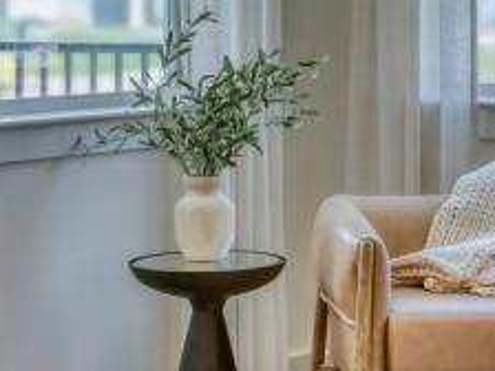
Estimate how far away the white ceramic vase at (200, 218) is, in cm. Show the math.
Opposite edges: (204, 177), (204, 262)
Real size: about 21.7 cm
Apparent size = 262 - 177 = 85 px
Focal length: about 1640 px
Distance from the camera = focal length * real size / apparent size = 1640 * 21.7 / 85 = 418.7 cm
